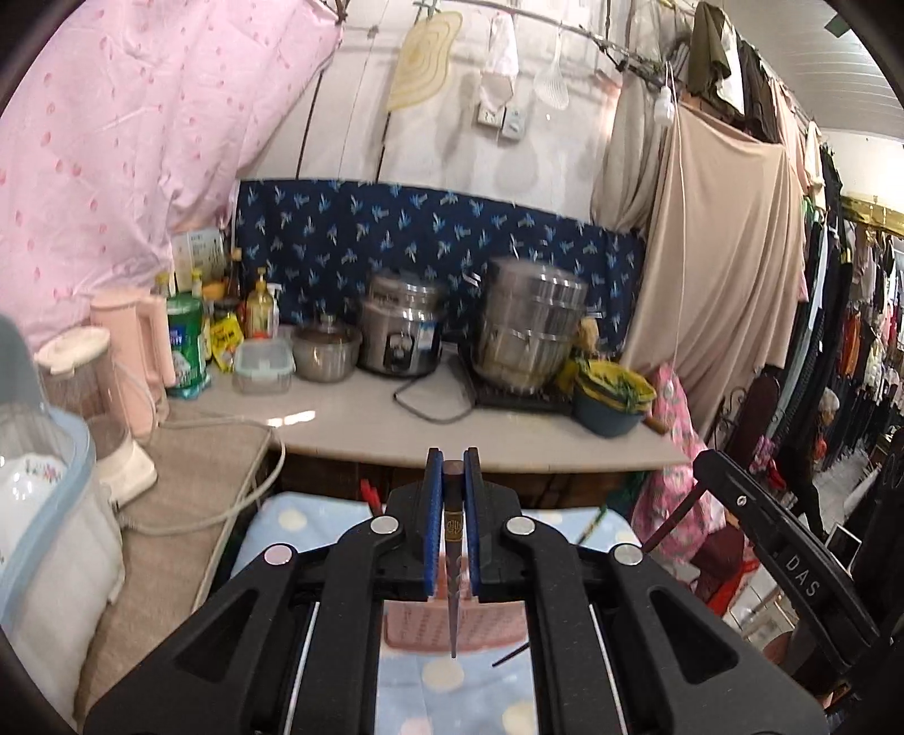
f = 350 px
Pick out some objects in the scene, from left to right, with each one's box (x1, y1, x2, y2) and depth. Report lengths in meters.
green canister: [167, 293, 207, 395]; 0.550 m
clear plastic container: [233, 339, 295, 394]; 0.704 m
stainless steel pot: [292, 315, 362, 383]; 0.796 m
silver rice cooker: [358, 270, 446, 377]; 0.855 m
pink plastic basket: [384, 554, 527, 653]; 0.294 m
stainless steel pot: [472, 258, 588, 393]; 0.798 m

